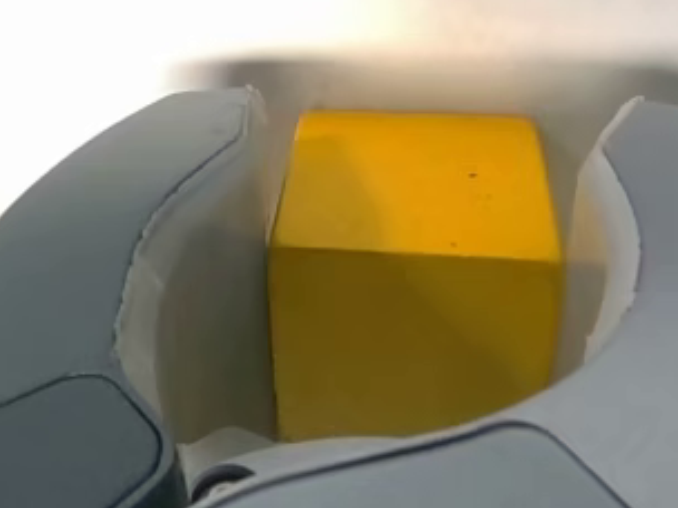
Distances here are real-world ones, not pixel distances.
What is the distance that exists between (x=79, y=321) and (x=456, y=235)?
56mm

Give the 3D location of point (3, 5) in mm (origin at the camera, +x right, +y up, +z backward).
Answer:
(-58, 43, -142)

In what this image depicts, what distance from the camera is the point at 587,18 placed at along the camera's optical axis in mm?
136

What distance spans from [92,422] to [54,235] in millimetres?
26

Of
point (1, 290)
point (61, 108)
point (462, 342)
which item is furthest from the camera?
point (61, 108)

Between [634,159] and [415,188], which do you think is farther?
[415,188]

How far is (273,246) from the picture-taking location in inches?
4.65

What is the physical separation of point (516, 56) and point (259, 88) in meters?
0.043

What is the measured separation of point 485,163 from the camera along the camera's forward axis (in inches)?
5.21

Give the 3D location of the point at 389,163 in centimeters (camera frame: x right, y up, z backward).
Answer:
(0.7, 1.4, -13.3)

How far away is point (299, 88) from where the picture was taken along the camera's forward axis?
0.147 meters

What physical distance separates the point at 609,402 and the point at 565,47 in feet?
0.282

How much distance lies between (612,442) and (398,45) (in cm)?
9.1

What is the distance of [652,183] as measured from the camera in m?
0.089

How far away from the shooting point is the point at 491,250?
116mm

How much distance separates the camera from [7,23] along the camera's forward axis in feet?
0.473

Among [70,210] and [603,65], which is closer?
[70,210]

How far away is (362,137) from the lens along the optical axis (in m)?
0.140

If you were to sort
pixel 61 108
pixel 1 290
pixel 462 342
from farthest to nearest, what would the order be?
pixel 61 108 > pixel 462 342 > pixel 1 290

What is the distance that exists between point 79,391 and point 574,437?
0.040m

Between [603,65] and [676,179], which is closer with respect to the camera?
[676,179]

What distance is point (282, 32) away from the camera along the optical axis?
0.464 feet

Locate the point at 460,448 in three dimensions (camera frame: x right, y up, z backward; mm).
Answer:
(8, -14, -64)
